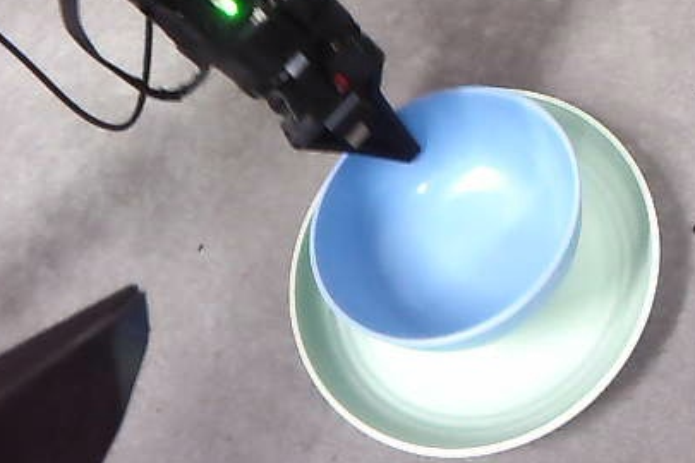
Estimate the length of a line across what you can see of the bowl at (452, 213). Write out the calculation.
Real size ≈ 13.7 cm
Edge pixels: (339, 315), (562, 129)
Size in the image = √((562 − 339)² + (315 − 129)²) = 290 px
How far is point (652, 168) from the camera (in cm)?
41.9
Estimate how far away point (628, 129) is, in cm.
43.7
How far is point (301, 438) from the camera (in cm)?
40.7
